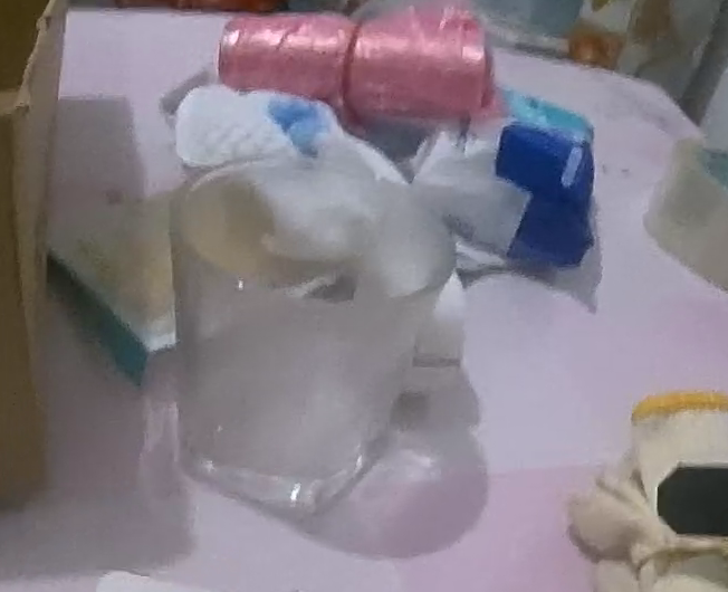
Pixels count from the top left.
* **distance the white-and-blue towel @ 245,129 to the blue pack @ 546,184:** 12.6 centimeters
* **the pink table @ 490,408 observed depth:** 29.2 centimeters
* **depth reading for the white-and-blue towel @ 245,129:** 32.2 centimeters
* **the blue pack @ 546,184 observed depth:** 35.0 centimeters
